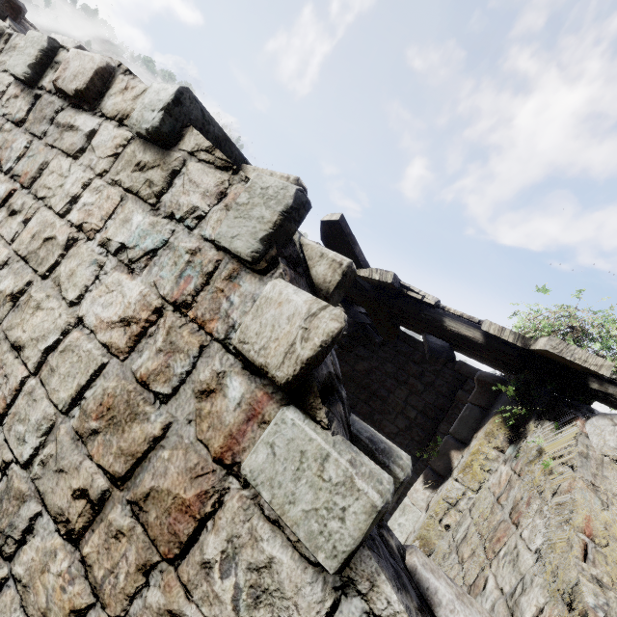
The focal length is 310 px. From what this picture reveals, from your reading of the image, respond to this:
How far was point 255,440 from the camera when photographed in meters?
1.37

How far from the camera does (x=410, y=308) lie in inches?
188

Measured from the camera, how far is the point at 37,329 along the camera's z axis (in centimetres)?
199

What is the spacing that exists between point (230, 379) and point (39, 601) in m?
1.53

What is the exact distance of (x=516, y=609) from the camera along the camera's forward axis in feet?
8.21

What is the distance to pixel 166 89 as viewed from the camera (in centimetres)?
204

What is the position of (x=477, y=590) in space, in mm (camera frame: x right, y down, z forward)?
(1711, 2851, 3119)

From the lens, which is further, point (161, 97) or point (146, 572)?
point (161, 97)

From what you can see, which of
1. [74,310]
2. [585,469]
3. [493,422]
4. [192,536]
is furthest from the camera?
[493,422]

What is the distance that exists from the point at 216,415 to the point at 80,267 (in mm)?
1441

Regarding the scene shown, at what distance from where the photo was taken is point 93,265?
2002 millimetres

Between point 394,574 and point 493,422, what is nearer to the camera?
point 394,574

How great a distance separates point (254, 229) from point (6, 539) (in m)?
2.23

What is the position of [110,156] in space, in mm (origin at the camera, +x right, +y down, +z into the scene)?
(-1437, -1102, 2238)

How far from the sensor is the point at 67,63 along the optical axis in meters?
2.53

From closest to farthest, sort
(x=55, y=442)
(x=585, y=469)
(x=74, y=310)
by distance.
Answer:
1. (x=55, y=442)
2. (x=74, y=310)
3. (x=585, y=469)

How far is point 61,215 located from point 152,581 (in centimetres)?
236

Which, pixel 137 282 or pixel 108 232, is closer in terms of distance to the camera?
pixel 137 282

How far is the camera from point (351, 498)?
1.13 metres

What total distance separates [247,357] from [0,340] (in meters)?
1.93

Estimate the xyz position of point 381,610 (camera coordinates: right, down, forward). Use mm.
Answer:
(253, 1052, 1074)

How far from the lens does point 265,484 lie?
126cm

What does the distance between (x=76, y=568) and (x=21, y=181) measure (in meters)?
2.81
